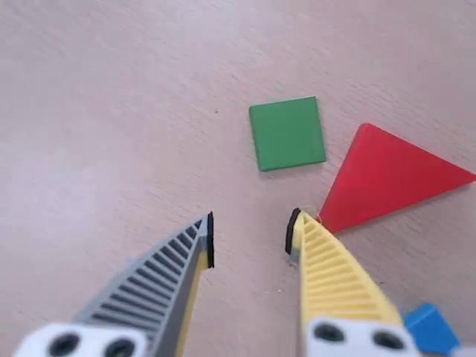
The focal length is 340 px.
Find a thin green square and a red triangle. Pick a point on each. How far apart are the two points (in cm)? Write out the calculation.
Thin green square: pixel (288, 134), depth ≈ 18.0 cm
Red triangle: pixel (387, 182), depth ≈ 18.5 cm
Offset across the image ≈ 6.0 cm
Depth offset = 18.5 − 18.0 = 0.5 cm
Total distance = √(offset across the image² + depth offset²) = √(6.0² + 0.5²) = 6.0 cm
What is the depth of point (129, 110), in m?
0.185
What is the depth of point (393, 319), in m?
0.080
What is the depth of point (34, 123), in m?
0.183
